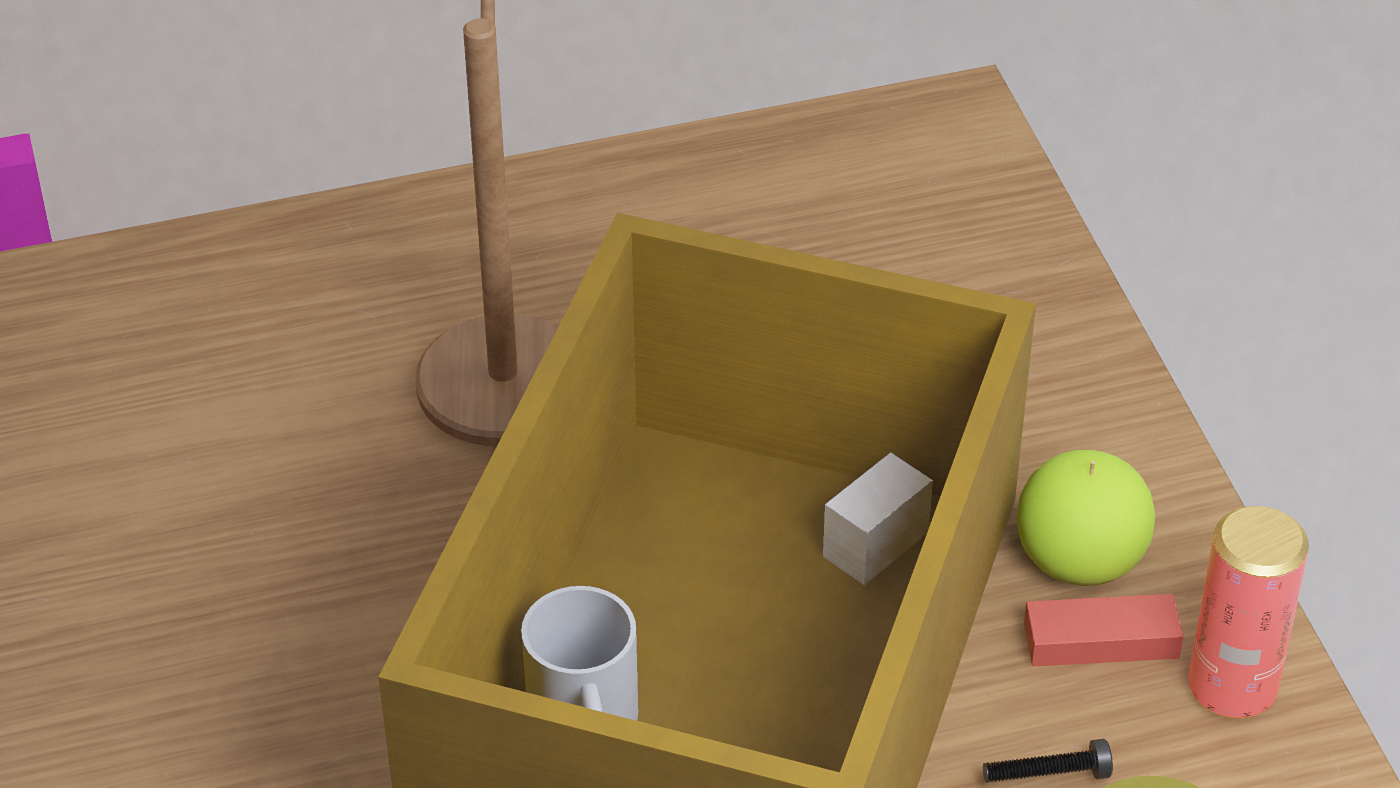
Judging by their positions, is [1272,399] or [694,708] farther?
[1272,399]

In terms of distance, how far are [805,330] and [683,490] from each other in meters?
0.14

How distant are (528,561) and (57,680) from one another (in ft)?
0.96

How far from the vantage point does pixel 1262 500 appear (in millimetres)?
2939

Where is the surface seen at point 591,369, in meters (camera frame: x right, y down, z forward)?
(-0.065, -0.015, 1.784)

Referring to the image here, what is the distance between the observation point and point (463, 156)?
330.3 cm

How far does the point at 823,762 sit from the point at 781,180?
512 millimetres

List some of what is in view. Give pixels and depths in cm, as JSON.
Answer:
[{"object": "can", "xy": [1247, 611], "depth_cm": 168.5}, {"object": "mug", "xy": [582, 643], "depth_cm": 175.9}]

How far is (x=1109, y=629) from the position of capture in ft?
5.83

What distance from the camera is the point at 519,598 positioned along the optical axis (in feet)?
5.71

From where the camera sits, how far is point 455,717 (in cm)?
156.5

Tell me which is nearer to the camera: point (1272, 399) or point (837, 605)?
point (837, 605)

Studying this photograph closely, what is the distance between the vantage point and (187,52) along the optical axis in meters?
3.43

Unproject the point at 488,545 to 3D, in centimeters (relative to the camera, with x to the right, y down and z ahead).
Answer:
(-11.7, 8.4, 165.5)

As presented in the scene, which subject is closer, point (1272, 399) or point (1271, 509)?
point (1271, 509)

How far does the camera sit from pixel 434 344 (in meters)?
1.96

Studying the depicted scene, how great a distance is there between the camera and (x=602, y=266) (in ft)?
5.85

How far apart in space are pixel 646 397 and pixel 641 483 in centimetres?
5.6
